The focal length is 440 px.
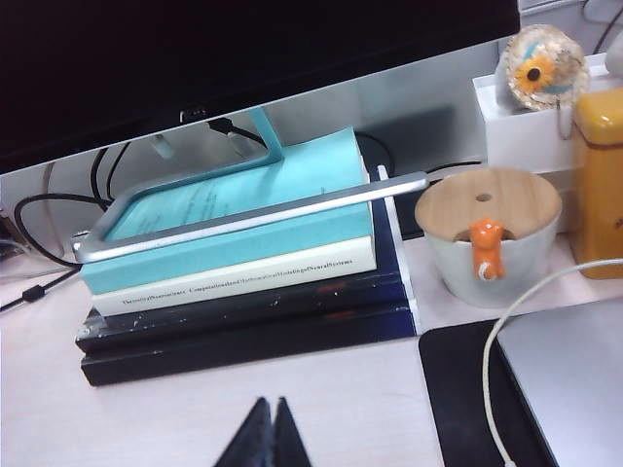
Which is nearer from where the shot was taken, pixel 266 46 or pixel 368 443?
pixel 368 443

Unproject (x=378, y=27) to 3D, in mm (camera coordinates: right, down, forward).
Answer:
(47, -157, 341)

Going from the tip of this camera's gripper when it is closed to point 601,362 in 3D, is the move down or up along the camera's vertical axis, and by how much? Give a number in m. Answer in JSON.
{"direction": "down", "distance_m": 0.043}

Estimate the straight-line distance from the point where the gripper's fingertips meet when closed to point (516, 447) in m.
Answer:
0.228

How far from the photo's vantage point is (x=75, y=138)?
0.387 m

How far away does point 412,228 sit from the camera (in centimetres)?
48.6

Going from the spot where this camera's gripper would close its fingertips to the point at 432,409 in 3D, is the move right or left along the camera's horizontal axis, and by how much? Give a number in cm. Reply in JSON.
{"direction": "right", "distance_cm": 8.7}

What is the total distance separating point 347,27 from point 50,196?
1.186 ft

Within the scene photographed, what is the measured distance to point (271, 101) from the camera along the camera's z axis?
371 mm

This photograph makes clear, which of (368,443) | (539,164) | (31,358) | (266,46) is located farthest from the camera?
(31,358)

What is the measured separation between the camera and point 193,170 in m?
0.508

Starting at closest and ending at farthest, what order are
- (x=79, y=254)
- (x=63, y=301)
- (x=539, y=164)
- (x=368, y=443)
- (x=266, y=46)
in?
1. (x=368, y=443)
2. (x=266, y=46)
3. (x=539, y=164)
4. (x=79, y=254)
5. (x=63, y=301)

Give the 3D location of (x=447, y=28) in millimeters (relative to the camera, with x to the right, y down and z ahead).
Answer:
(100, -156, 341)

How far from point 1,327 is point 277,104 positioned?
0.428 m

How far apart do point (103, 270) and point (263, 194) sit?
0.509 ft

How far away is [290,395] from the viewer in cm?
34.3

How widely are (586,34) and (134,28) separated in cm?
45.8

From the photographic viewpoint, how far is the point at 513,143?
37.2 centimetres

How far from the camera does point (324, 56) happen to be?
35.2 cm

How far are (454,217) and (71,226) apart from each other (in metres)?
0.547

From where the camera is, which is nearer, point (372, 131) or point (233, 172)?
point (233, 172)

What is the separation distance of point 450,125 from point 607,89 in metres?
0.208

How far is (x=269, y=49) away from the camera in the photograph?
34.9cm

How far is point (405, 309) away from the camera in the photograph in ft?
1.144

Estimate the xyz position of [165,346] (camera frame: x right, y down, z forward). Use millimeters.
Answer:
(-130, 99, 382)

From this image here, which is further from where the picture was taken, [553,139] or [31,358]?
[31,358]

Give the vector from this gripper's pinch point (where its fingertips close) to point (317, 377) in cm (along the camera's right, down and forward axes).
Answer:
(1.0, 7.8, 25.4)
